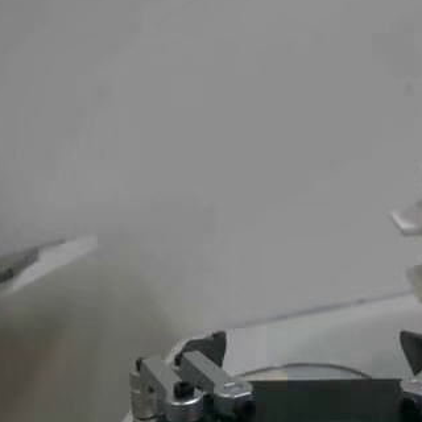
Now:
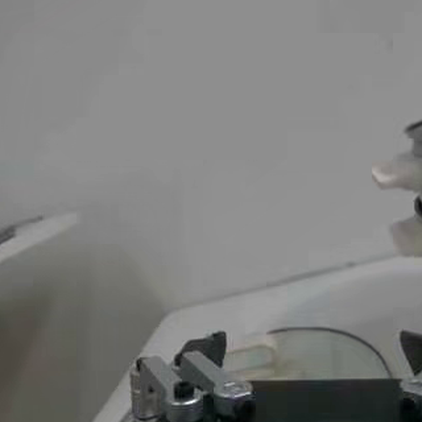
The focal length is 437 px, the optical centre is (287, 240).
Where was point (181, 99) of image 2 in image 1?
[205, 131]
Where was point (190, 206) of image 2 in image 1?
[208, 235]
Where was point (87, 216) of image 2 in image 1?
[107, 240]
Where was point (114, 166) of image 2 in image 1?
[136, 193]
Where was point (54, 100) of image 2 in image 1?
[83, 128]
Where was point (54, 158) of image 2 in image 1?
[79, 183]
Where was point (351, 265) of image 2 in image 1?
[364, 301]
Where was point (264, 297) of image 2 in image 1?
[276, 329]
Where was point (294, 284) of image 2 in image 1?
[307, 317]
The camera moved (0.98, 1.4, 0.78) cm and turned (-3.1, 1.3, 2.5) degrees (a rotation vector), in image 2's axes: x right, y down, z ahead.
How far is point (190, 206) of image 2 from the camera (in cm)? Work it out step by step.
In image 1: (208, 235)
Lens distortion: small
With the camera's turn undone = (208, 235) rotated by (3.1, -1.3, -2.5) degrees = (197, 215)
Disparity in y = 215 - 206 = 9 px, too small to triangulate
Estimated depth ≈ 72.9 cm
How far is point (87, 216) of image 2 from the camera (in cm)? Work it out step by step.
In image 1: (107, 240)
Lens distortion: small
With the camera's turn undone = (107, 240) rotated by (3.1, -1.3, -2.5) degrees = (95, 224)
Disparity in x = 95 - 87 = 8 px, too small to triangulate
Estimated depth ≈ 74.2 cm
